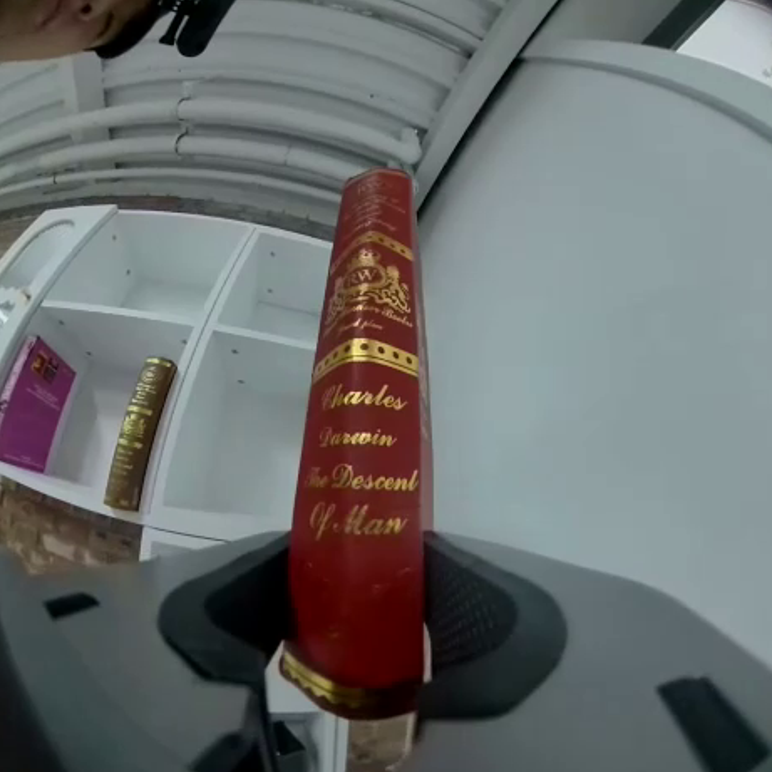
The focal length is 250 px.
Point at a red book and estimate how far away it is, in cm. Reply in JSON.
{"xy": [362, 501], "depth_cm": 7.2}
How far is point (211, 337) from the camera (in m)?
0.39
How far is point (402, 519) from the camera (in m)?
0.07
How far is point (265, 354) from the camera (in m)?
0.45
